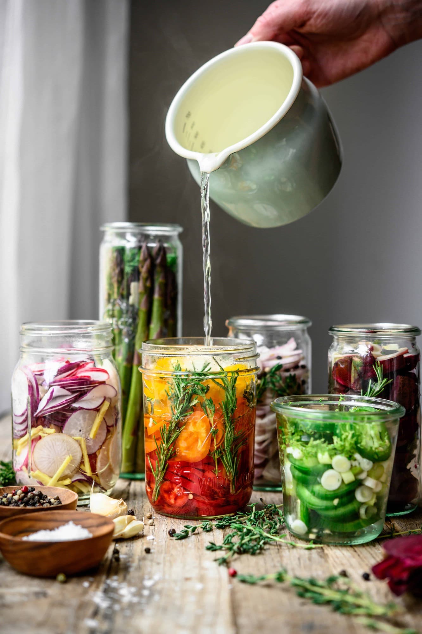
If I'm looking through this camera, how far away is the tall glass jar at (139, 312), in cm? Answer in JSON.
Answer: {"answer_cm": 76.7}
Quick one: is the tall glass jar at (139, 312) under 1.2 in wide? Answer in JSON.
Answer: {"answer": false}
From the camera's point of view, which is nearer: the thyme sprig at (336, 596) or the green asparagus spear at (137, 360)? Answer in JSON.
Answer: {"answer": "thyme sprig"}
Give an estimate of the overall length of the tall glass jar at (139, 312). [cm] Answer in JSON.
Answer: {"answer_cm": 20.6}
